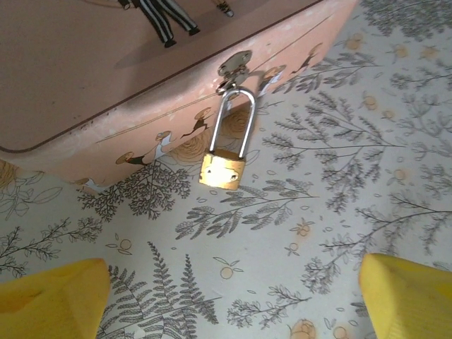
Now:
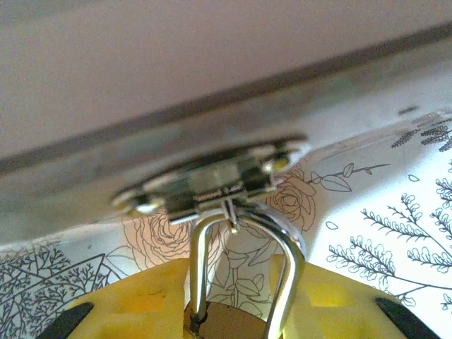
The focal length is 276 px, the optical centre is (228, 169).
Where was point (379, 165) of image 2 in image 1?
[279, 102]
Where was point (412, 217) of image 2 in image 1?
[297, 121]
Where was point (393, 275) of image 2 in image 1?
[292, 146]
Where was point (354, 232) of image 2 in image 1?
[272, 130]
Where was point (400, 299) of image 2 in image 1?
[297, 156]
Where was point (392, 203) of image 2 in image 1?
[287, 117]
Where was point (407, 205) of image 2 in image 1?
[294, 117]
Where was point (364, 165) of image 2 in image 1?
[273, 102]
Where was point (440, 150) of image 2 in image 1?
[305, 92]
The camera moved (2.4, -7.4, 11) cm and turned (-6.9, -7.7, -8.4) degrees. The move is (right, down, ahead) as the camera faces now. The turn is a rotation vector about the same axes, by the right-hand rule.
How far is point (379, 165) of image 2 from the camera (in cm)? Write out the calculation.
Same point in image 1: (279, 102)
Lens distortion: small
Corrected for the turn = (279, 102) rotated by (6.9, 7.7, 8.4) degrees = (334, 74)
Disparity in y = 74 - 165 = -91 px
Pixels from centre = 74 - 169 = -95 px
Depth = (focal length * move down - pixels from centre * move ahead) / disparity = (276 * (-7.4) - (-95) * 11) / (-91) = (-2042.4 - (-1045)) / (-91) = -997.4 / (-91) = 11.0 cm
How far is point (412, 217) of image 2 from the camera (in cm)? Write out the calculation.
Same point in image 1: (297, 121)
Lens distortion: small
Corrected for the turn = (297, 121) rotated by (6.9, 7.7, 8.4) degrees = (350, 97)
Disparity in y = 97 - 217 = -120 px
Pixels from centre = 97 - 169 = -72 px
Depth = (focal length * move down - pixels from centre * move ahead) / disparity = (276 * (-7.4) - (-72) * 11) / (-120) = (-2042.4 - (-792)) / (-120) = -1250.4 / (-120) = 10.4 cm
